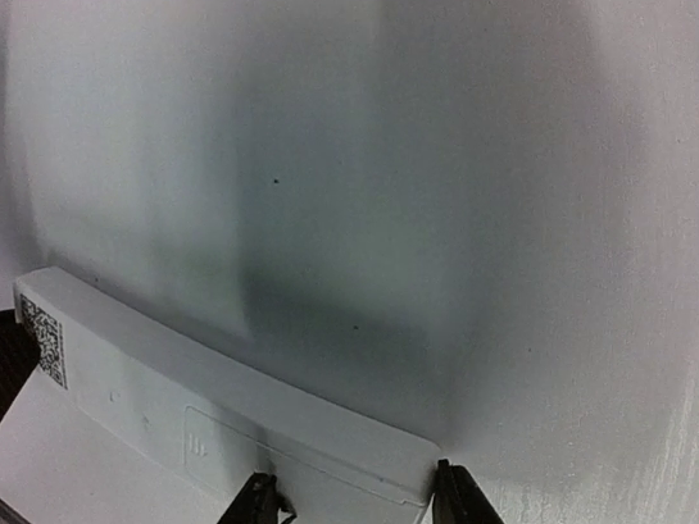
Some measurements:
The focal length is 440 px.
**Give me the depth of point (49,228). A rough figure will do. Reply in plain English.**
Its depth is about 14 centimetres.

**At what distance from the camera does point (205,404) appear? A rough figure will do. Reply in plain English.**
The camera is 9 centimetres from point (205,404).

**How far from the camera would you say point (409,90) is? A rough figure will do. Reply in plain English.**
Roughly 8 centimetres from the viewpoint.

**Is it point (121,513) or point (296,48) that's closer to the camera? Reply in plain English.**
Point (296,48), by the look of it.

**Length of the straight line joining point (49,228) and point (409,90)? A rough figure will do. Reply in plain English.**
It's about 13 centimetres.

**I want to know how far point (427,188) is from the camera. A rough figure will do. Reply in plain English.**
It's roughly 9 centimetres from the lens.

